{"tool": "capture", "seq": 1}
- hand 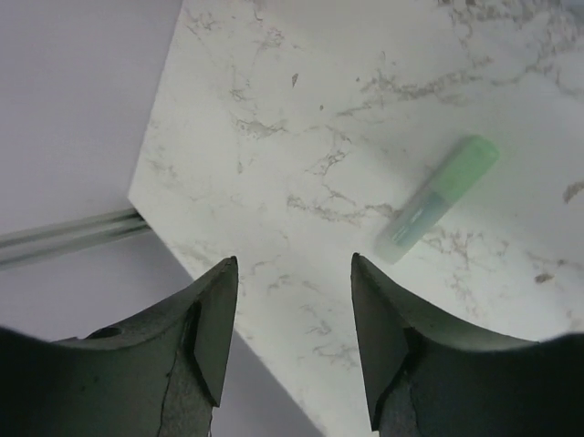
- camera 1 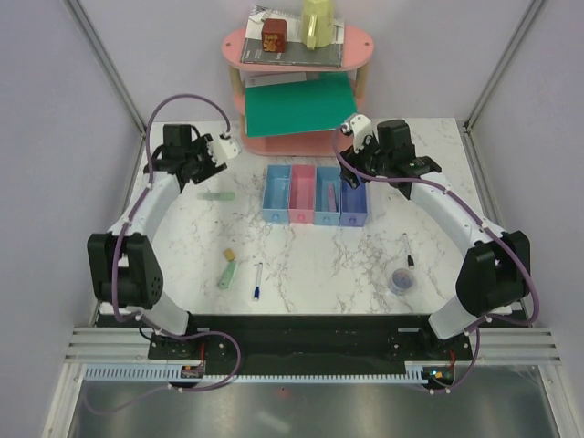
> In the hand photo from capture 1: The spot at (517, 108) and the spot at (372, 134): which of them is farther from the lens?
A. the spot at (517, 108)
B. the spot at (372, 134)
B
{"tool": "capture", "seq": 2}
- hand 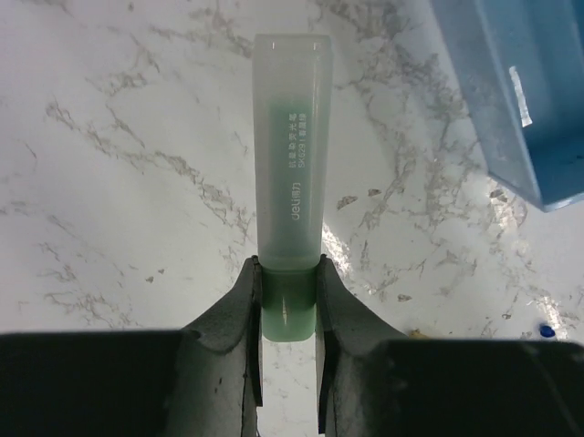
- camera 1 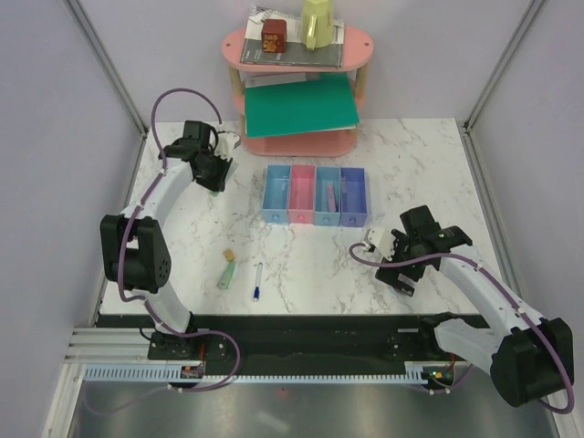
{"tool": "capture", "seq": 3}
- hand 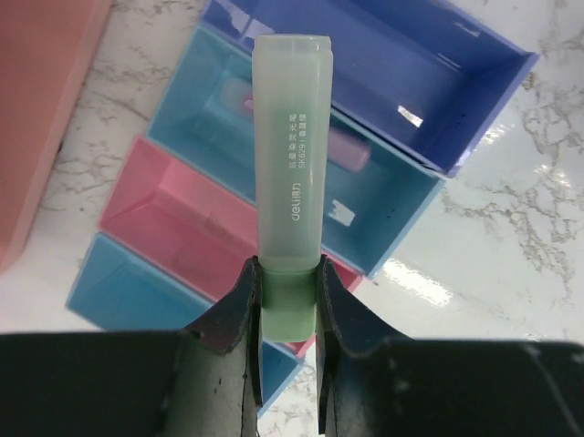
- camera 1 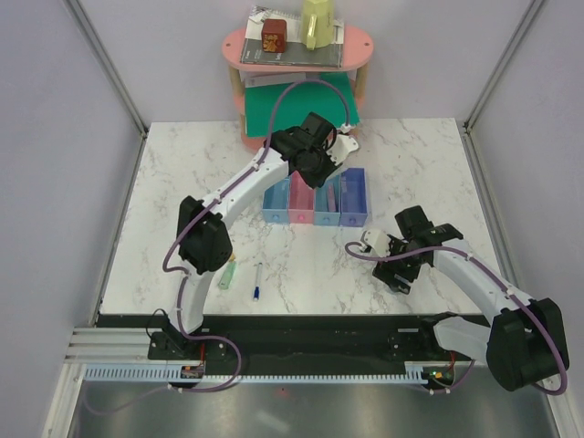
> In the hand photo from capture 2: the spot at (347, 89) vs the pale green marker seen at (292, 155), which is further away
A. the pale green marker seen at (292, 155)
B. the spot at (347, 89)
B
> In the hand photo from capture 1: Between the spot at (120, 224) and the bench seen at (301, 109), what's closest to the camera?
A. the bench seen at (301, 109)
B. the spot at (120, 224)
A
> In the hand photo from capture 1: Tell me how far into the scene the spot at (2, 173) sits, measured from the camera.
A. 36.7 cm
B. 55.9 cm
A
